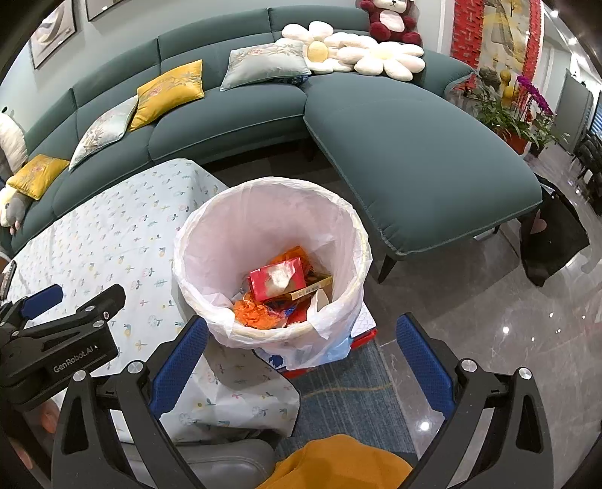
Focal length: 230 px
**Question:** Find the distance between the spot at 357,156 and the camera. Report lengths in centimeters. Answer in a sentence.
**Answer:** In camera coordinates, the spot at 357,156 has a depth of 55.9 cm.

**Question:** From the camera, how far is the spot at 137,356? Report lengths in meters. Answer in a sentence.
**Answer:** Looking through the camera, the spot at 137,356 is about 0.228 m away.

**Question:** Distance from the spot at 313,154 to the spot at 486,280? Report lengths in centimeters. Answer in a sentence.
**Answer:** The direct distance between the spot at 486,280 and the spot at 313,154 works out to 103.9 cm.

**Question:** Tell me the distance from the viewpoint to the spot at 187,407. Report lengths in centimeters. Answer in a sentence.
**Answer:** The spot at 187,407 has a depth from the camera of 19.9 cm.

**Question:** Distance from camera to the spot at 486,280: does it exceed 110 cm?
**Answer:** no

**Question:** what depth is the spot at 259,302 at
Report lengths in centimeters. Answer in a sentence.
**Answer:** Relative to the camera, the spot at 259,302 sits at a depth of 38.3 cm.

